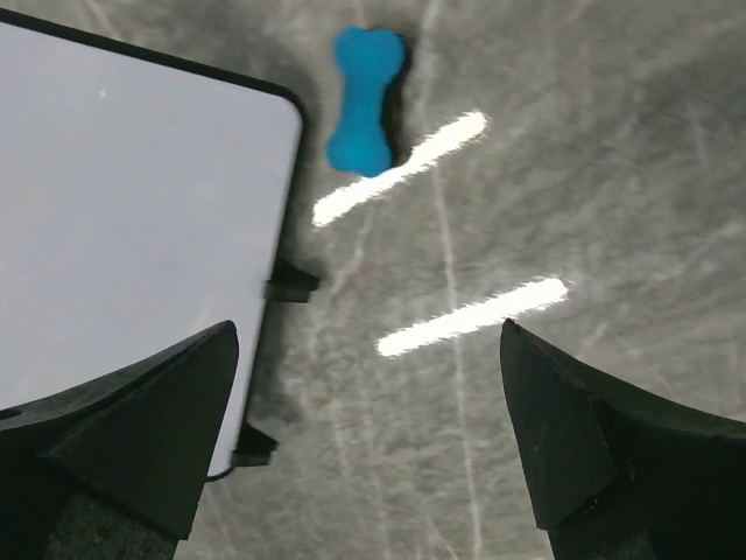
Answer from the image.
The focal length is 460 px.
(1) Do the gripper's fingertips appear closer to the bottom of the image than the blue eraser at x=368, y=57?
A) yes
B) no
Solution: A)
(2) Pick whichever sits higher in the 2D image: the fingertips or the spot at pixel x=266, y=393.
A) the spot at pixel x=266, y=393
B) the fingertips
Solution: B)
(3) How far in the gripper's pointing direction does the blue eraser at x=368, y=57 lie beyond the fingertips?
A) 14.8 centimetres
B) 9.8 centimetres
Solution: A)
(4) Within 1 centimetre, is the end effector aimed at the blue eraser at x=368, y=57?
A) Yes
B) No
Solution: B)
